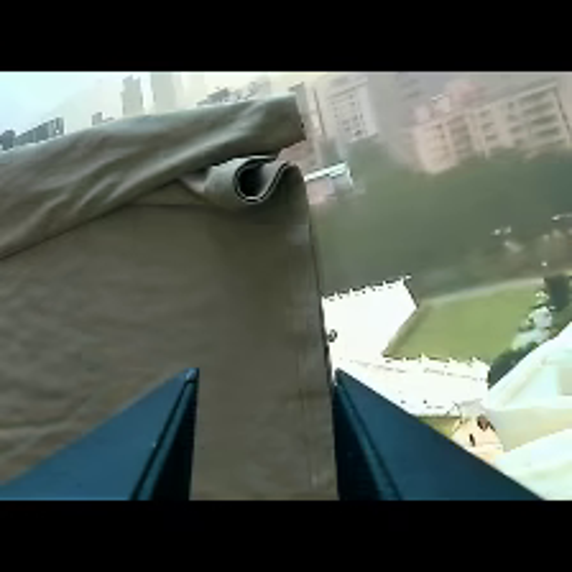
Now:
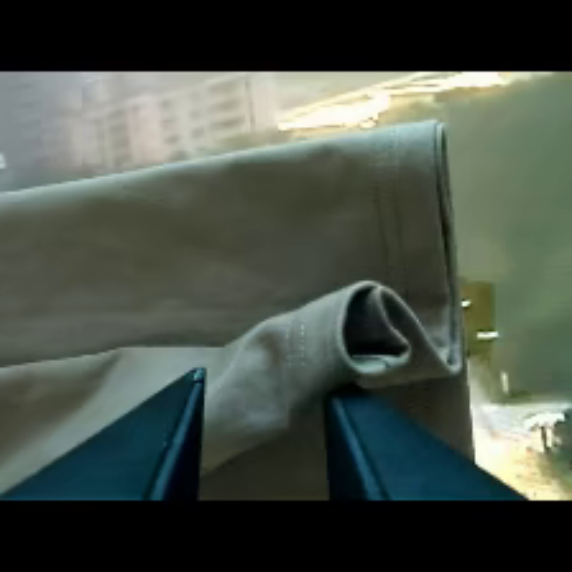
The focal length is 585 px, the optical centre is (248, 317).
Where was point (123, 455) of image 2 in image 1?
on the gripper
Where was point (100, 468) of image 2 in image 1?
on the gripper
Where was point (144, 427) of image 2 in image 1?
on the gripper
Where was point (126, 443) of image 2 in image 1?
on the gripper
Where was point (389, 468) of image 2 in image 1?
on the gripper
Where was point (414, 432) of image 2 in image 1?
on the gripper
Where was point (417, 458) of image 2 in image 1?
on the gripper
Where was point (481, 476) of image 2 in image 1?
on the gripper
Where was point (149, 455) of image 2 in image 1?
on the gripper
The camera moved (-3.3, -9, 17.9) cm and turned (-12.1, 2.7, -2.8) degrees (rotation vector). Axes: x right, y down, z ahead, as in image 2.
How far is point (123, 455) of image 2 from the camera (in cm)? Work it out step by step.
In image 1: it moves with the camera, so can't triangulate
Depth ≈ 14.3 cm
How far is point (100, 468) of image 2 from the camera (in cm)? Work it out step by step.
In image 1: it moves with the camera, so can't triangulate
Depth ≈ 13.5 cm
